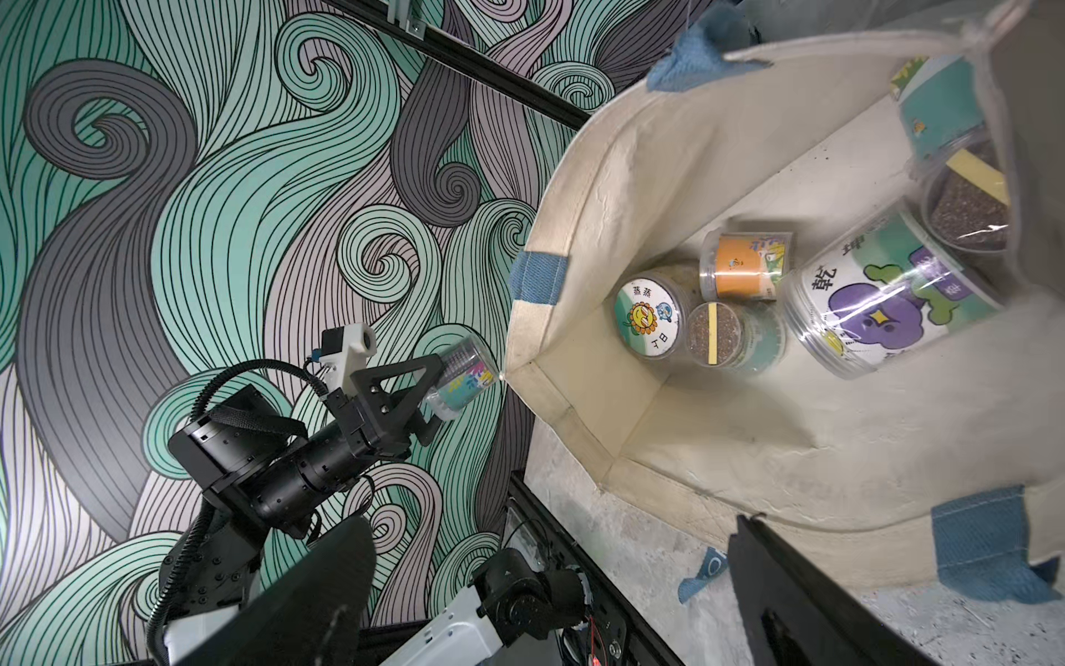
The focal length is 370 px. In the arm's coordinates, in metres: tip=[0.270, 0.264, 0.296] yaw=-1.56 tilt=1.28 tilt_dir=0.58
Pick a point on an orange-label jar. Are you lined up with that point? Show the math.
Orange-label jar: at (742, 270)
Spot straight below the gripper: (544, 542)
Offset right in the picture ≈ -0.056 m (measured in the arm's xy plane; from this camera angle, the point appears right of the landing spot)
Offset up in the picture ≈ 0.194 m
Picture right, in the arm's axes = (cos(yaw), sin(yaw)) = (cos(-1.56), sin(-1.56)) = (0.011, -1.000)
Picture up, in the arm's axes = (-sin(yaw), cos(yaw)) = (1.000, 0.011)
Move = offset right · picture right + offset up · picture up = -0.056 · (0.011, -1.000) + 0.194 · (1.000, 0.011) = (0.193, 0.058) m
Goal = tip + move = (0.270, 0.264) + (0.193, 0.058) = (0.463, 0.322) m
Length of the move = √(0.193² + 0.058²) = 0.202 m
Lined up (within 0.02 m)? 0.202 ≥ 0.02, so no
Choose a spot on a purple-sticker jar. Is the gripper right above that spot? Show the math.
Purple-sticker jar: at (886, 301)
Spot straight below the gripper: (544, 542)
Offset right in the picture ≈ 0.026 m
Offset up in the picture ≈ 0.120 m
Picture right, in the arm's axes = (cos(yaw), sin(yaw)) = (cos(-1.56), sin(-1.56)) = (0.011, -1.000)
Picture up, in the arm's axes = (-sin(yaw), cos(yaw)) = (1.000, 0.011)
Move = offset right · picture right + offset up · picture up = 0.026 · (0.011, -1.000) + 0.120 · (1.000, 0.011) = (0.120, -0.025) m
Goal = tip + move = (0.270, 0.264) + (0.120, -0.025) = (0.390, 0.239) m
Length of the move = √(0.120² + (-0.025)²) = 0.123 m
Lined up (within 0.02 m)? 0.123 ≥ 0.02, so no
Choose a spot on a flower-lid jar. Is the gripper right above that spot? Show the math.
Flower-lid jar: at (648, 315)
Spot straight below the gripper: (544, 542)
Offset right in the picture ≈ -0.135 m (measured in the arm's xy plane; from this camera angle, the point appears right of the landing spot)
Offset up in the picture ≈ 0.181 m
Picture right, in the arm's axes = (cos(yaw), sin(yaw)) = (cos(-1.56), sin(-1.56)) = (0.011, -1.000)
Picture up, in the arm's axes = (-sin(yaw), cos(yaw)) = (1.000, 0.011)
Move = offset right · picture right + offset up · picture up = -0.135 · (0.011, -1.000) + 0.181 · (1.000, 0.011) = (0.180, 0.137) m
Goal = tip + move = (0.270, 0.264) + (0.180, 0.137) = (0.450, 0.401) m
Length of the move = √(0.180² + 0.137²) = 0.226 m
Lined up (within 0.02 m)? 0.226 ≥ 0.02, so no
